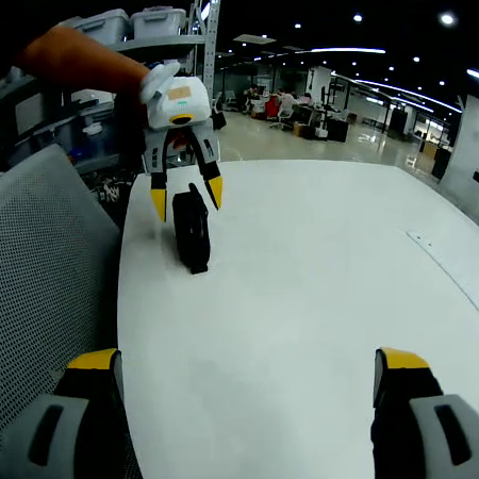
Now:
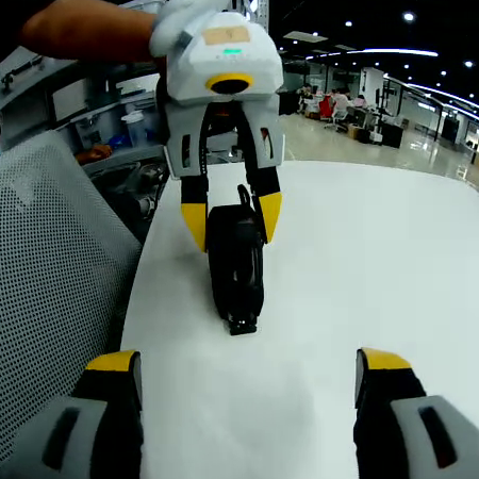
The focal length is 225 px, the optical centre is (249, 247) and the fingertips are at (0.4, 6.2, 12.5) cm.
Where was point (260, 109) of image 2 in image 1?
[201, 128]
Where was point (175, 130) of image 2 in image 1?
[149, 145]
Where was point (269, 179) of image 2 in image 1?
[213, 169]
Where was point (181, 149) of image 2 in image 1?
[152, 156]
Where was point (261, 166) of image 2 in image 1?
[207, 162]
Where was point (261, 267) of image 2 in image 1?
[209, 225]
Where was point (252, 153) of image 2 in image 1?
[200, 154]
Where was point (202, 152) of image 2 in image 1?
[164, 158]
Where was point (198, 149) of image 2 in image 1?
[161, 156]
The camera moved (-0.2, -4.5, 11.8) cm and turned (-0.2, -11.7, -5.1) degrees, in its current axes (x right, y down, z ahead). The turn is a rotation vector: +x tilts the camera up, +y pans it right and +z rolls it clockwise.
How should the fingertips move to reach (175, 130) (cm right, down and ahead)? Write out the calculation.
Match in image 1: (149, 145)
Lens distortion: too large to triangulate
Depth ≈ 14.8 cm
Right of the camera ≈ -5.7 cm
Down from the camera ≈ -8.9 cm
From the fingertips = (right, down, depth) - fingertips = (-5.7, -8.9, 14.8) - (0.4, 6.2, 12.5) = (-6.1, -15.1, 2.3) cm
Between the fingers? no
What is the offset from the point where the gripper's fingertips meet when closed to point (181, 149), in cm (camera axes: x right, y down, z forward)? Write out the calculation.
Match in image 1: (152, 156)
Lens distortion: too large to triangulate
Depth ≈ 15.6 cm
Right of the camera ≈ -5.2 cm
Down from the camera ≈ -7.6 cm
From the fingertips = (right, down, depth) - fingertips = (-5.2, -7.6, 15.6) - (0.4, 6.2, 12.5) = (-5.6, -13.8, 3.1) cm
Between the fingers? no
